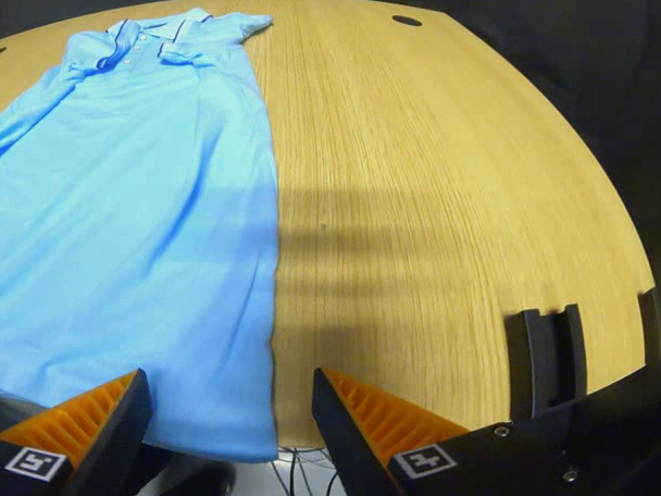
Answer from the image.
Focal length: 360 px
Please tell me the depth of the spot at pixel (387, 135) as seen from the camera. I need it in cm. 26.2
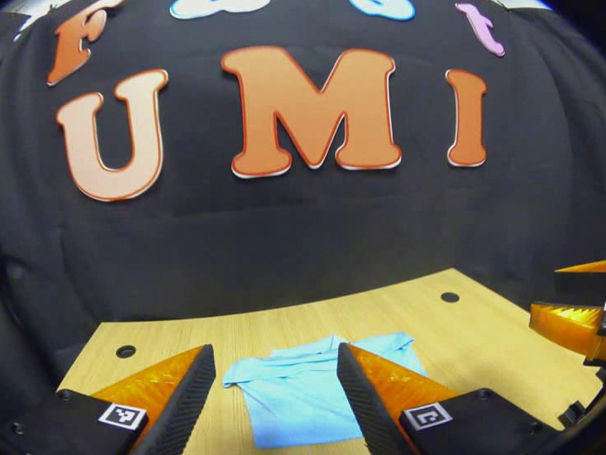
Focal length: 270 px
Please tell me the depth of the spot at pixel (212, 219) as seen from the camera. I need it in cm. 56.0
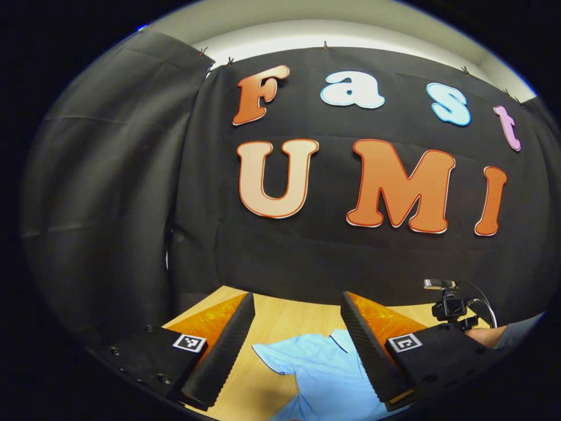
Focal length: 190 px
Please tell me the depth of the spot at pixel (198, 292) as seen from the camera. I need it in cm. 80.1
